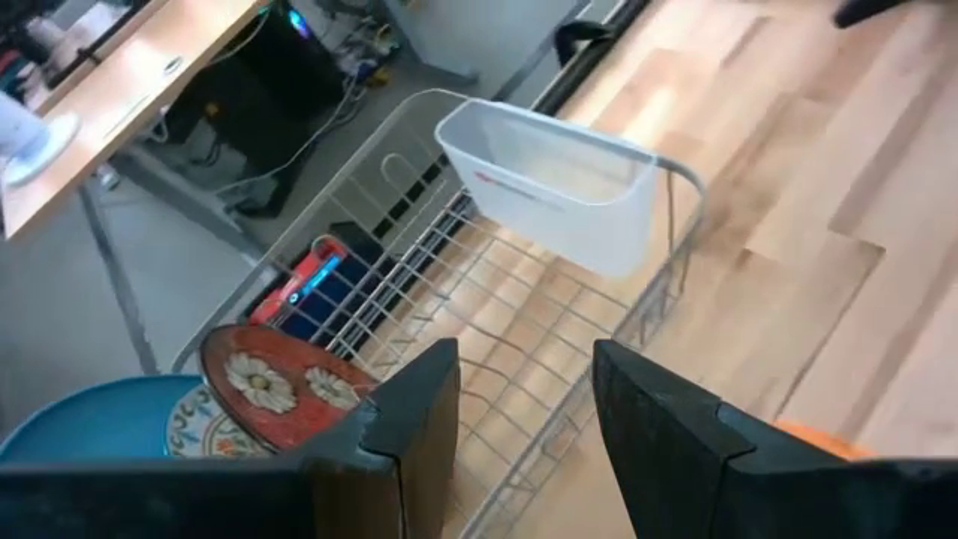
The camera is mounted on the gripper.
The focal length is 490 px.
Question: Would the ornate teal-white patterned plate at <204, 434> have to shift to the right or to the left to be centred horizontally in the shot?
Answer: right

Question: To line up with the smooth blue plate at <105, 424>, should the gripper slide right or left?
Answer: left

